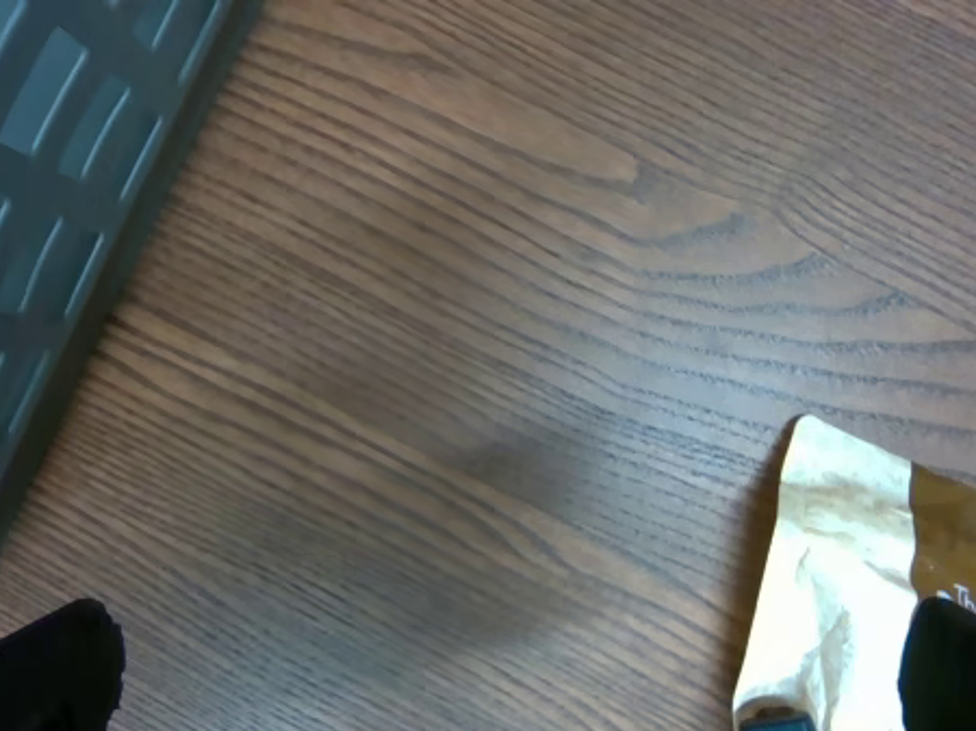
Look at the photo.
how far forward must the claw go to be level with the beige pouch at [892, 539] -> 0.112m more.
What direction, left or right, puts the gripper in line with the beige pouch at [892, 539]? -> Right, I think.
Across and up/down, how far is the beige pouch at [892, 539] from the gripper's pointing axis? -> Shift 0.128m right and 0.070m down.
